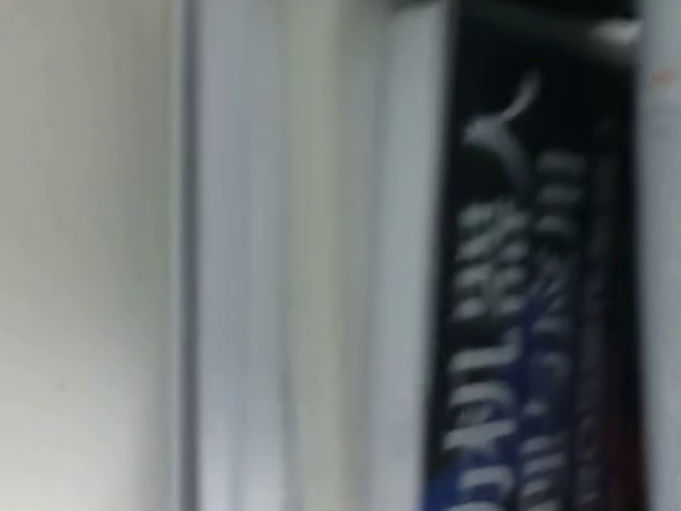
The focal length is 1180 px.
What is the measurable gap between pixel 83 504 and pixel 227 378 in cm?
4.3

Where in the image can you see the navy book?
(529, 425)

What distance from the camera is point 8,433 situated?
0.261m

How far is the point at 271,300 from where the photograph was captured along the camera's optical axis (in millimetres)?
284

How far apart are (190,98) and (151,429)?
0.081 meters

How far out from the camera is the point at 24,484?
0.264 metres

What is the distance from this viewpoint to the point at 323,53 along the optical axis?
0.271 m

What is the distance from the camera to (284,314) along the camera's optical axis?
28.5 cm

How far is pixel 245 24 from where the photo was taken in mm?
278

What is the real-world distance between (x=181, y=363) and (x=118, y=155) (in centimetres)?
5.3

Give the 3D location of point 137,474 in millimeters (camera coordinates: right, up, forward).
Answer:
(-49, -53, 288)

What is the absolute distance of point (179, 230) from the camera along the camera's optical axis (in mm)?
290

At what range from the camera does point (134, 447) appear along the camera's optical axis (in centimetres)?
28.7

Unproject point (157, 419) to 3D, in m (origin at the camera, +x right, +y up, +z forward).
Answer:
(-0.045, -0.040, 0.292)
